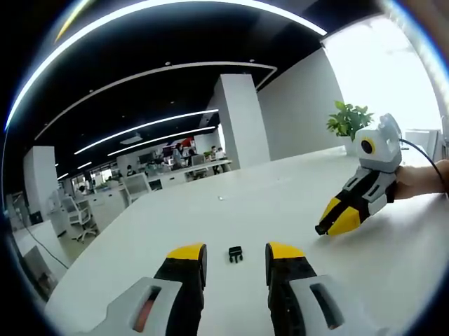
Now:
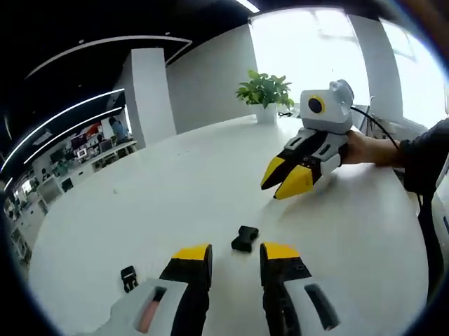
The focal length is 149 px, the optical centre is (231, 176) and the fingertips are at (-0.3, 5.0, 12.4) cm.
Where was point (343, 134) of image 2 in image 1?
[392, 172]
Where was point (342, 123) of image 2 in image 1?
[390, 162]
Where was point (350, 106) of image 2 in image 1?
[399, 141]
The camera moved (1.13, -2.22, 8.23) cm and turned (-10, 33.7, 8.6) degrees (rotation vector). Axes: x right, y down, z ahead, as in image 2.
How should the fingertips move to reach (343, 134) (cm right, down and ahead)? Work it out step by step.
In image 1: (392, 172)
Lens distortion: too large to triangulate
Depth by eye ≈ 15.6 cm
Right of the camera ≈ 15.5 cm
Down from the camera ≈ -5.9 cm
Offset = (right, down, depth) - fingertips = (15.5, -5.9, 15.6) - (-0.3, 5.0, 12.4) = (15.8, -10.9, 3.2) cm
Between the fingers? no
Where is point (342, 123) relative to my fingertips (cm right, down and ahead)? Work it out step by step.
In image 1: (390, 162)
Lens distortion: too large to triangulate
Depth by eye ≈ 14.2 cm
Right of the camera ≈ 14.3 cm
Down from the camera ≈ -6.8 cm
Offset = (right, down, depth) - fingertips = (14.3, -6.8, 14.2) - (-0.3, 5.0, 12.4) = (14.6, -11.8, 1.8) cm
Between the fingers? no
